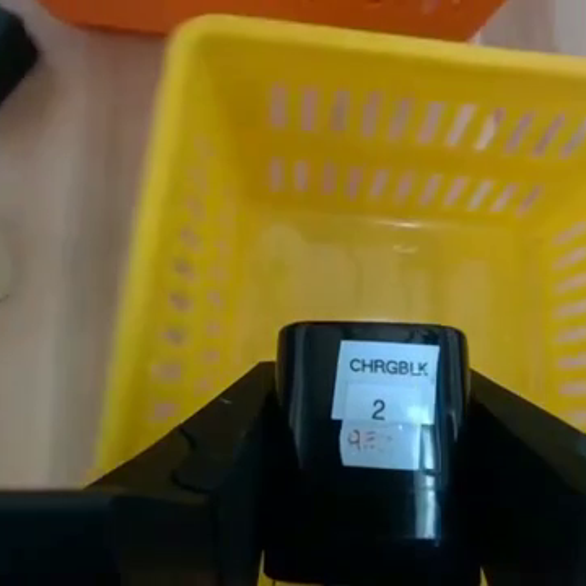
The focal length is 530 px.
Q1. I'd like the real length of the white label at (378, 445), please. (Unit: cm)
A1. 1.2 centimeters

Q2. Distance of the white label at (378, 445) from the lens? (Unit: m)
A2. 0.079 meters

